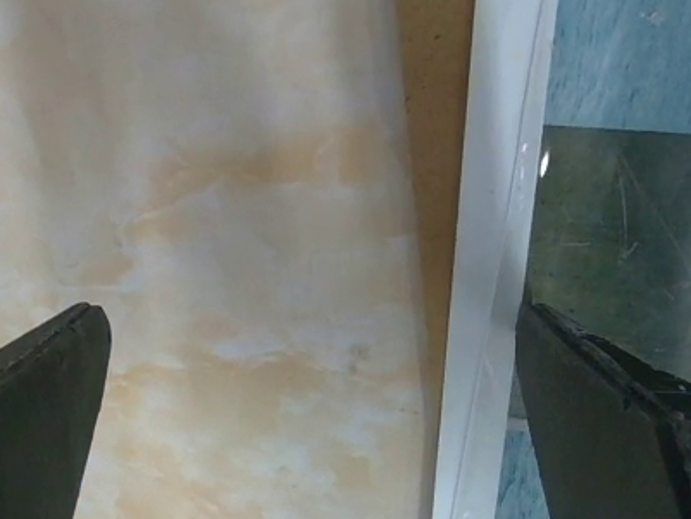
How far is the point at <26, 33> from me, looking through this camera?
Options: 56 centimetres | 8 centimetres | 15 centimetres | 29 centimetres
15 centimetres

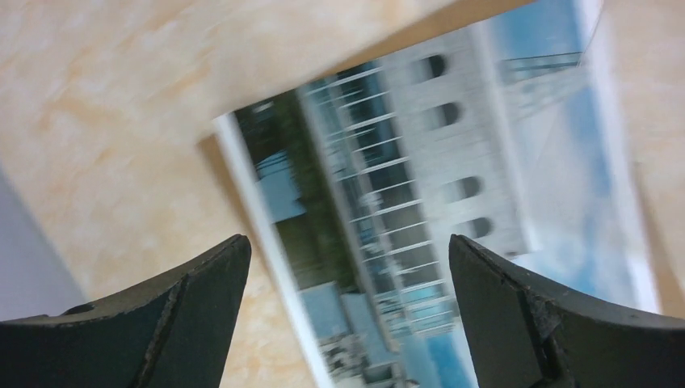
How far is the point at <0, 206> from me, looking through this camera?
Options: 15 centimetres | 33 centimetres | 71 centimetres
33 centimetres

